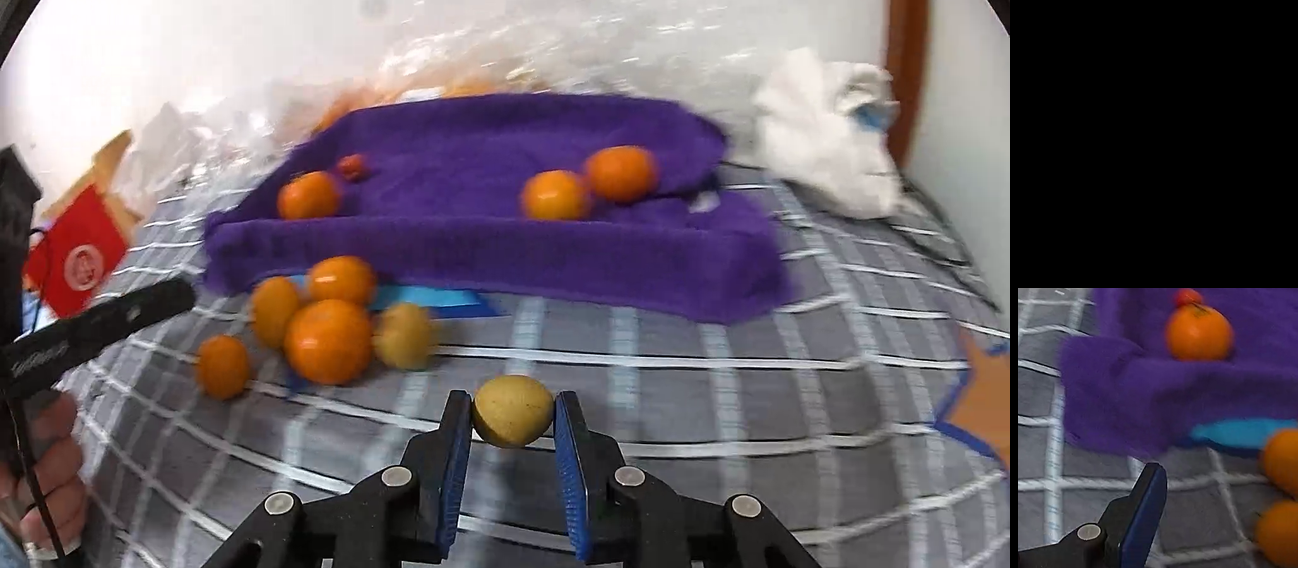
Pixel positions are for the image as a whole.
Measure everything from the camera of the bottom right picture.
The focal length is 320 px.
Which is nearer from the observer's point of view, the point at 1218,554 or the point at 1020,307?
the point at 1218,554

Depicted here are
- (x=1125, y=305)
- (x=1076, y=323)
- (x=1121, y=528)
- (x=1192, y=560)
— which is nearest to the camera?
(x=1121, y=528)

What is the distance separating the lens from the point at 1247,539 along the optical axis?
138 millimetres

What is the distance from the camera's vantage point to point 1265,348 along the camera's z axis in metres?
0.234

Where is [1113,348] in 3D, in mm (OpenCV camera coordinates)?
(-23, -38, 152)

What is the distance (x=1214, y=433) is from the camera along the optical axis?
0.582ft

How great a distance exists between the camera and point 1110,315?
0.596 ft

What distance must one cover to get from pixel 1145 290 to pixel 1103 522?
0.217m

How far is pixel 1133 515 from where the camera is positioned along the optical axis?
0.091 metres

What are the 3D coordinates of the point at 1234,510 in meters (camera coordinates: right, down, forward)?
(0.035, 0.041, 0.148)

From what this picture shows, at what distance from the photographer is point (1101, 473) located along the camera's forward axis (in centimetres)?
15.3

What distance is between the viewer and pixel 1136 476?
0.156m

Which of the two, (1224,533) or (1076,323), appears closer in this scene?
(1224,533)

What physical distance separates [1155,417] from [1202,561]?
0.071m

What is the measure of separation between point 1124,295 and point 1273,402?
0.120 metres

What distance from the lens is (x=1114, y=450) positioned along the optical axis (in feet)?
0.530

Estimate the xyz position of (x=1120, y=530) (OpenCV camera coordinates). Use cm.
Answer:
(-1.1, 2.8, 8.5)

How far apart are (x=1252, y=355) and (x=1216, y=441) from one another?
0.088 m

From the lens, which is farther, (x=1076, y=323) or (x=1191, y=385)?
(x=1076, y=323)

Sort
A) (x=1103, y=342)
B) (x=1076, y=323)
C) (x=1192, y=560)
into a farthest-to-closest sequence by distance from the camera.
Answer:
(x=1076, y=323) → (x=1103, y=342) → (x=1192, y=560)

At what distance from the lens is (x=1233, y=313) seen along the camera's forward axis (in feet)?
0.853
